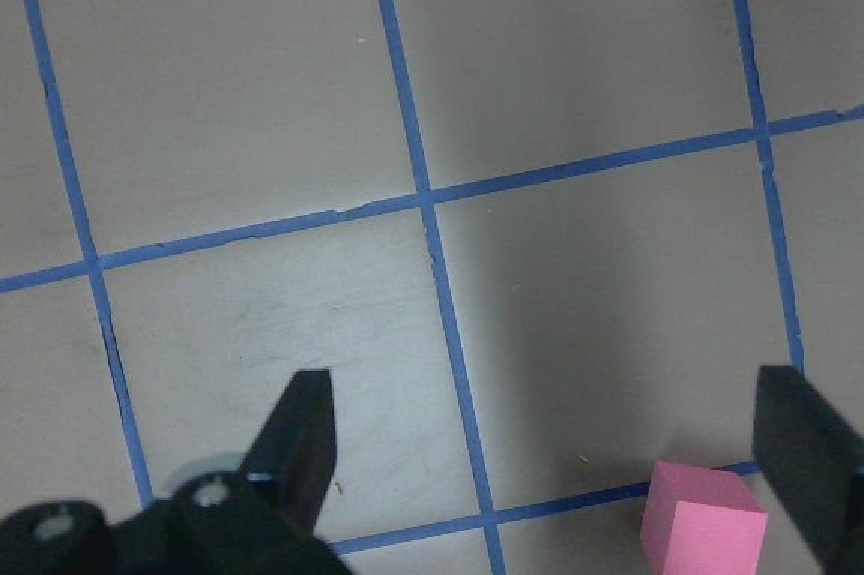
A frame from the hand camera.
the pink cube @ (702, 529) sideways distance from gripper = Right by 12 centimeters
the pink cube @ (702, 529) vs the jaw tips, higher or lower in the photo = Lower
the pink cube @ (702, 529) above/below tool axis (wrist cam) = Down by 22 centimeters
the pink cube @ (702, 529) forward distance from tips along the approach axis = 25 centimeters
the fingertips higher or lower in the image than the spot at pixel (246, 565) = Higher
